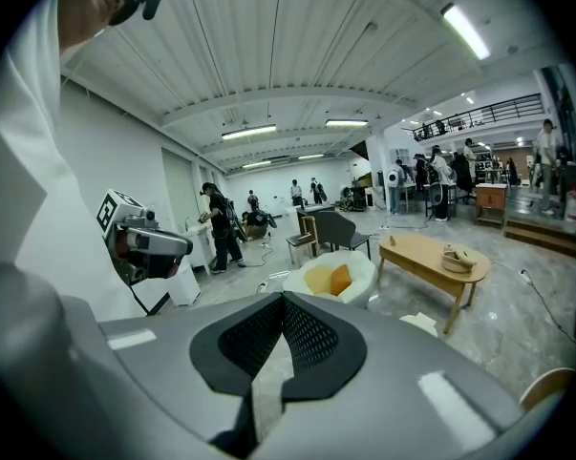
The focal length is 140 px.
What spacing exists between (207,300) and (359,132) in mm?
5998

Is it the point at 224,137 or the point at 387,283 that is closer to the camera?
the point at 387,283

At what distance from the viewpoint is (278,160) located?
16.107 ft

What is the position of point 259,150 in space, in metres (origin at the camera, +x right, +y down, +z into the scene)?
(-1.002, -2.798, 4.574)

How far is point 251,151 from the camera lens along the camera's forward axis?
4.515m

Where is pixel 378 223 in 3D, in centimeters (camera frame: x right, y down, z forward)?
(217.9, -13.2, 313.5)

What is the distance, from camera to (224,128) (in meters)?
2.722

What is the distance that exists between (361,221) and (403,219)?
105.4 centimetres

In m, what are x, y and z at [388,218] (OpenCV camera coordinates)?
(2.627, -0.289, 3.331)

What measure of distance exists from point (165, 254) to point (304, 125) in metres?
4.398

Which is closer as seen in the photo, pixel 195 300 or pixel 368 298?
pixel 368 298

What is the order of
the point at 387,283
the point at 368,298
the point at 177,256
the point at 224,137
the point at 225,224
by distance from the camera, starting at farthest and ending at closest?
the point at 224,137, the point at 225,224, the point at 387,283, the point at 368,298, the point at 177,256

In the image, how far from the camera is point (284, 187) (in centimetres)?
508.2

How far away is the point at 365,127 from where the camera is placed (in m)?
3.774

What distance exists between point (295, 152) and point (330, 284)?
4.943 metres

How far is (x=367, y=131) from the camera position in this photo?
395.0 cm

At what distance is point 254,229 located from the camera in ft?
12.930

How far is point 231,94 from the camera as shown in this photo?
1.679 meters

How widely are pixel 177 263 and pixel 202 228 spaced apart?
255.1 centimetres

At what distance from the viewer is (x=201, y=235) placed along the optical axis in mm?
2277

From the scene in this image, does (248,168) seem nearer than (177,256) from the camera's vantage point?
No

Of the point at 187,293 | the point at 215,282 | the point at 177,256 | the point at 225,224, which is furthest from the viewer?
the point at 225,224

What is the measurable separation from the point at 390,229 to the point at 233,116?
4.015 m
